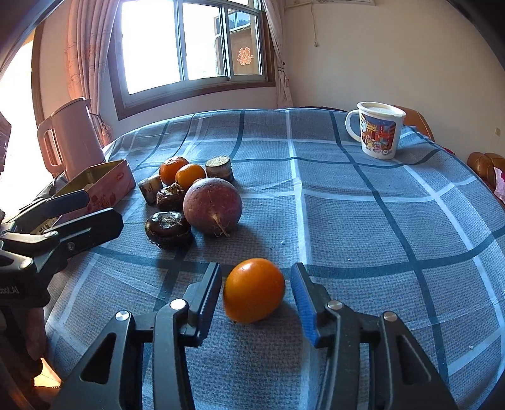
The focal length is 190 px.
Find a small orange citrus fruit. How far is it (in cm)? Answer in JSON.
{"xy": [254, 290], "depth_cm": 9.7}
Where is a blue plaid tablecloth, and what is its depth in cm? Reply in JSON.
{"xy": [363, 221], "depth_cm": 17.6}
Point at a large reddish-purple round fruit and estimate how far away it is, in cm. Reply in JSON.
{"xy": [213, 205], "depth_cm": 14.9}
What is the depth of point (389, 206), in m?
0.192
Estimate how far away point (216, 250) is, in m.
0.161
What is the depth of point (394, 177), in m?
0.243
